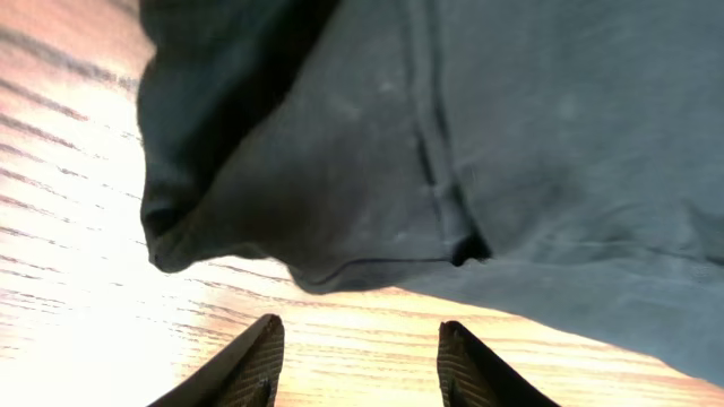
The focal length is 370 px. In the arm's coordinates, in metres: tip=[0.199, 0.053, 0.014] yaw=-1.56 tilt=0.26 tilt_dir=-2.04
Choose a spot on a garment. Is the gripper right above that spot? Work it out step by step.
Garment: at (456, 150)
Going straight down, the gripper lands at: (340, 263)
Gap right in the image ≈ 0.035 m
Gap up in the image ≈ 0.036 m
Image right, in the arm's axes = (cos(yaw), sin(yaw)) = (cos(-1.56), sin(-1.56)) = (0.011, -1.000)
Image up, in the arm's axes = (-sin(yaw), cos(yaw)) = (1.000, 0.011)
Move = gap right * image right + gap up * image up = 0.035 * (0.011, -1.000) + 0.036 * (1.000, 0.011) = (0.036, -0.035) m
Target = tip + move = (0.199, 0.053) + (0.036, -0.035) = (0.235, 0.018) m
Distance to move = sqrt(0.036^2 + (-0.035)^2) = 0.050 m
Lined up (within 0.02 m)? 0.050 >= 0.02, so no
